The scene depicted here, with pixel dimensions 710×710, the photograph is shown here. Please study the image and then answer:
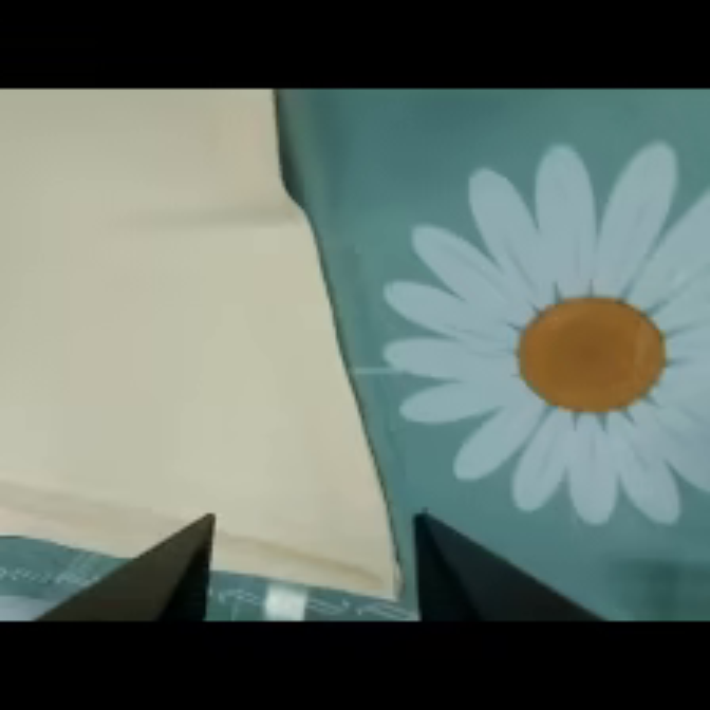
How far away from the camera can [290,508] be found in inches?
12.13

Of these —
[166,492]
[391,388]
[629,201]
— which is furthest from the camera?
[166,492]

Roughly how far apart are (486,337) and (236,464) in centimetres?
12.5

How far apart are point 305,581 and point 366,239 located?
17.4cm

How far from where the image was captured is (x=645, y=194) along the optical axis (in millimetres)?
187

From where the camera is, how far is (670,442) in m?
0.225

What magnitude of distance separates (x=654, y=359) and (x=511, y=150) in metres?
0.074

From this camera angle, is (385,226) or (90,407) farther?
(90,407)

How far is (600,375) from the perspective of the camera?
0.220 meters

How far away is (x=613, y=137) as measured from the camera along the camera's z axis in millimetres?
182

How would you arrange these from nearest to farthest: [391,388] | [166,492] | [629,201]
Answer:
[629,201] → [391,388] → [166,492]

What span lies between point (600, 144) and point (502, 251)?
1.50 inches

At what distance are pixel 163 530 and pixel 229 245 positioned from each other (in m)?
0.166

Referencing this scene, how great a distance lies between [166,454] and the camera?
318mm

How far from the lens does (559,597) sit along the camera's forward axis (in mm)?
143

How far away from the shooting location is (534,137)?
18.8 centimetres

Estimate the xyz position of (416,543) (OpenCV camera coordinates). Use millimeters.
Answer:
(29, 39, 192)

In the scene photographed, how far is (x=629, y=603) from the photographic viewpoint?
268 mm

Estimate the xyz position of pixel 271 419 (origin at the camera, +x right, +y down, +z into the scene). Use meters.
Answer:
(-0.014, 0.010, 0.282)

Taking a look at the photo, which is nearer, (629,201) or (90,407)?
(629,201)

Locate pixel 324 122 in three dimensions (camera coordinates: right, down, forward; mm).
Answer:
(5, -77, 206)

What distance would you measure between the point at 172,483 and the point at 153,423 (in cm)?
3.4

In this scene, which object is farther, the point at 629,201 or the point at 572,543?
the point at 572,543
